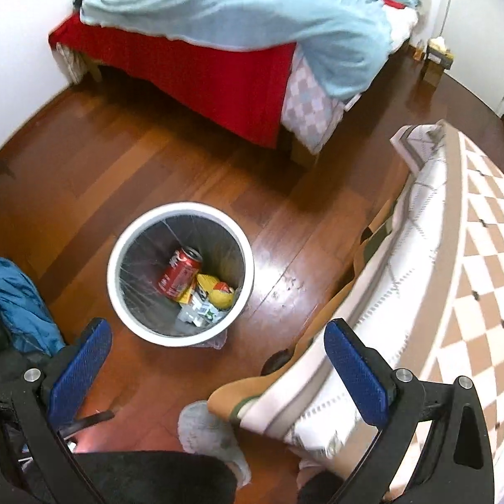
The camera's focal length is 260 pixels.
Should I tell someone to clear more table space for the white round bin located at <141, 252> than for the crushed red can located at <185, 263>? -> Yes.
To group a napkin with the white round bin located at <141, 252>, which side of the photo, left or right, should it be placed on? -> Left.
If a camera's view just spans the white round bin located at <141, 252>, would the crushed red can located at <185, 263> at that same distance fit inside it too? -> Yes.
